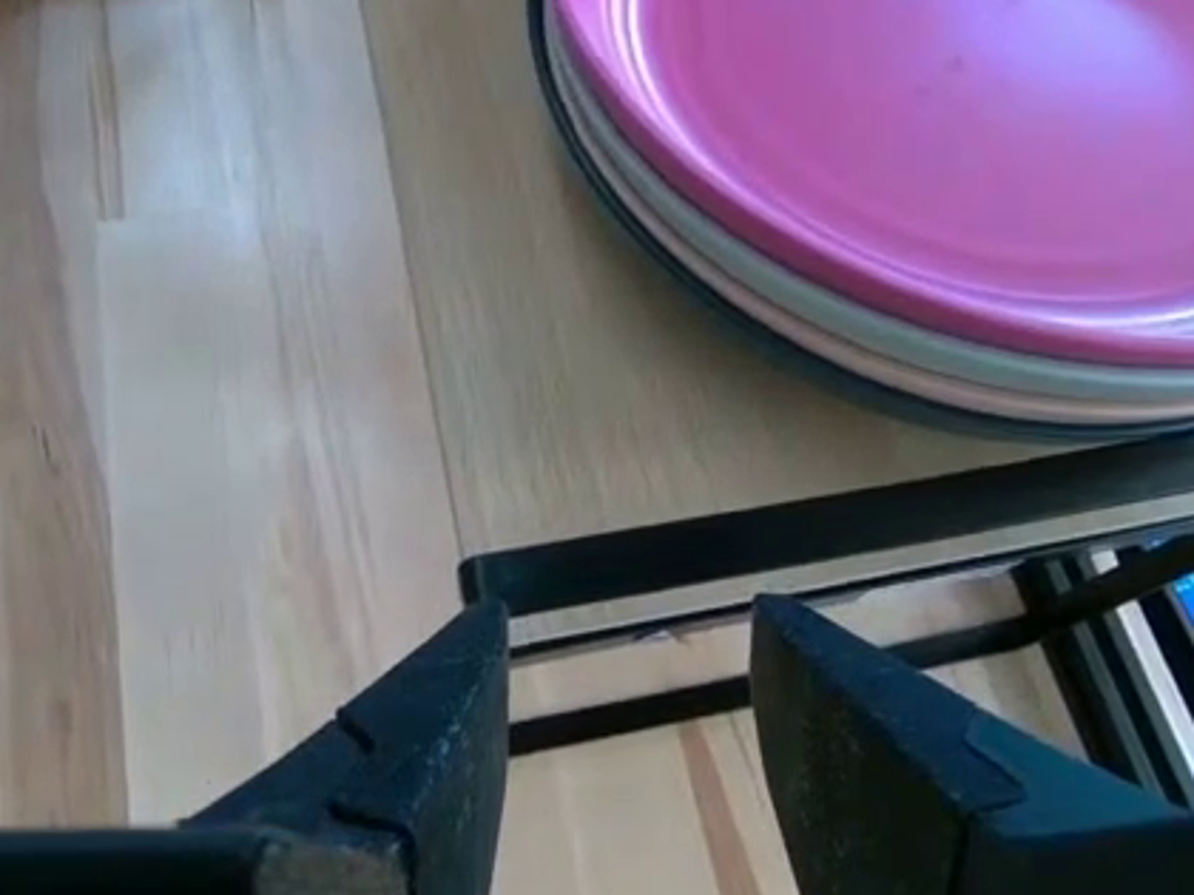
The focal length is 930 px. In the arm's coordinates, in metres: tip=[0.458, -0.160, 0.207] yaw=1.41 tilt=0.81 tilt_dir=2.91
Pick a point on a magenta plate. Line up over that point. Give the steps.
Magenta plate: pixel (1087, 160)
Going straight down, the gripper lands at: (530, 814)
Error right in the picture ≈ 0.097 m
Error up in the picture ≈ 0.103 m
Picture right, in the arm's axes = (cos(yaw), sin(yaw)) = (cos(1.41), sin(1.41)) = (0.160, 0.987)
Picture up, in the arm's axes = (-sin(yaw), cos(yaw)) = (-0.987, 0.160)
Move = error right · picture right + error up · picture up = 0.097 · (0.160, 0.987) + 0.103 · (-0.987, 0.160) = (-0.086, 0.112) m
Goal = tip + move = (0.458, -0.160) + (-0.086, 0.112) = (0.372, -0.048) m
Length of the move = √((-0.086)² + 0.112²) = 0.141 m
Already lined up (within 0.02 m)? 0.141 ≥ 0.02, so no
